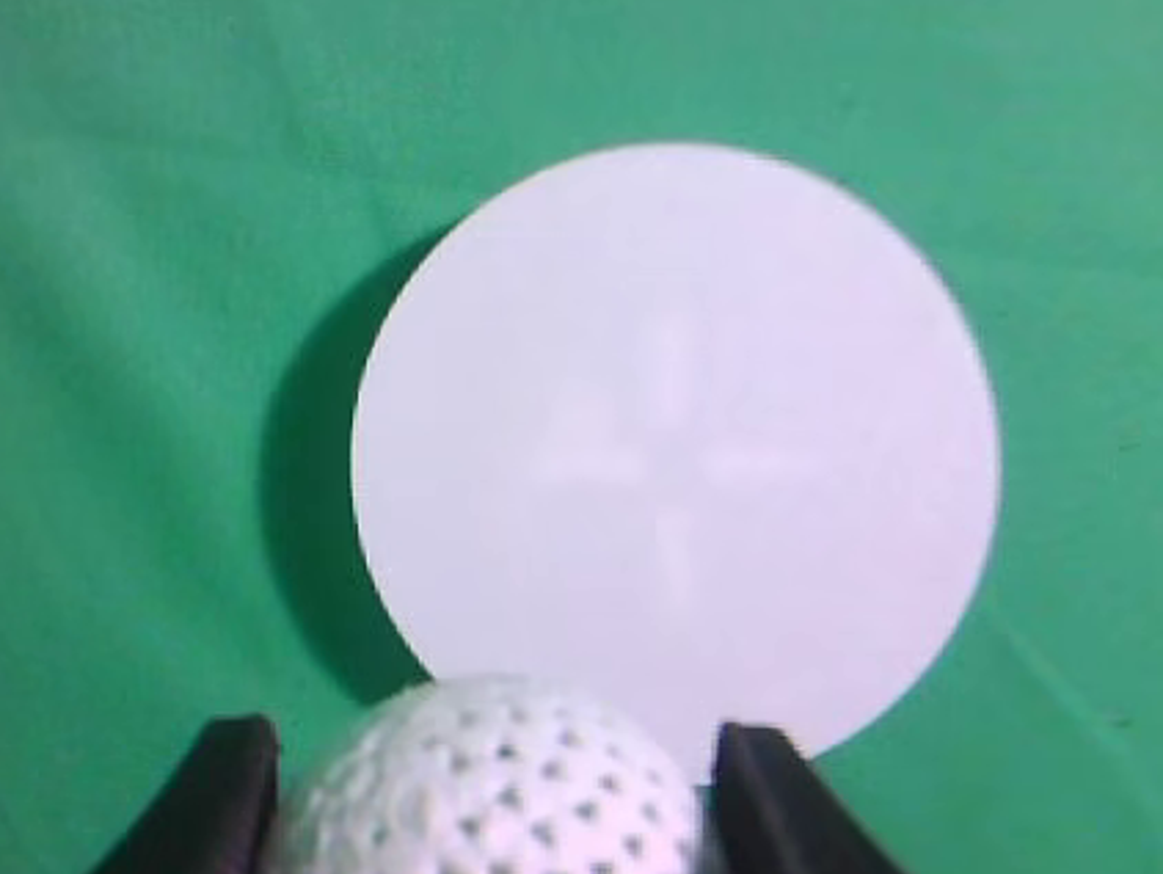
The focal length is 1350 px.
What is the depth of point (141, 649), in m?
0.27
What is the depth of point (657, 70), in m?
0.27
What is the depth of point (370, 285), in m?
0.27
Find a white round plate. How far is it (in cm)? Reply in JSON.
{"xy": [679, 439], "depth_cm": 25.2}
